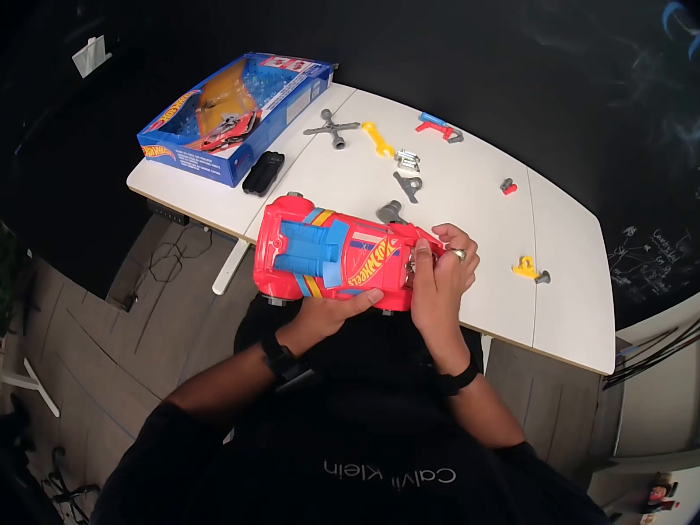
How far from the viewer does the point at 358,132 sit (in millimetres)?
611

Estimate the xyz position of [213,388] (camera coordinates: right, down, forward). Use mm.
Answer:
(-174, 156, 281)

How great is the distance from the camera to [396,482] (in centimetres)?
18.1

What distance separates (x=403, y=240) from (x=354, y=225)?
0.067 m

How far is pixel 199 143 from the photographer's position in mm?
423

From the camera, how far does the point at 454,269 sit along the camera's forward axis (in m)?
0.302

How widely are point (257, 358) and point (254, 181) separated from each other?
0.337m

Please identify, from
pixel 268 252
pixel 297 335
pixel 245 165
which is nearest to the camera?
pixel 268 252

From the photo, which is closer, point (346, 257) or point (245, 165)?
point (346, 257)

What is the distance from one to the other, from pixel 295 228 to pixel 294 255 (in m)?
0.029

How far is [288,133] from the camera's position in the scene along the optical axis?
1.890ft

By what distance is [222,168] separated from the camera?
44.5cm

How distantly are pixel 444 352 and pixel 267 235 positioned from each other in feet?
0.782

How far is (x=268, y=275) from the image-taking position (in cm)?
26.6

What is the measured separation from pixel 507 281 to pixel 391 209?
0.293 m

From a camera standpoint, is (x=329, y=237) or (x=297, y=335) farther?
(x=297, y=335)

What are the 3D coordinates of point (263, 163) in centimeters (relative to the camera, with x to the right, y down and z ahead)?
(-18.0, -20.3, 50.6)

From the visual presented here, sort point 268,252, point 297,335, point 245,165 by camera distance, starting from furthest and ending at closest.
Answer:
point 245,165, point 297,335, point 268,252

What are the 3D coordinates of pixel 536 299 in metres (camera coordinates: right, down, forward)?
(0.406, 0.079, 0.481)

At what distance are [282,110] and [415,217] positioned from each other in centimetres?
38.0

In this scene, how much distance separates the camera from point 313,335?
32.7 cm

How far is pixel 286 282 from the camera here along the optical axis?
0.270 meters
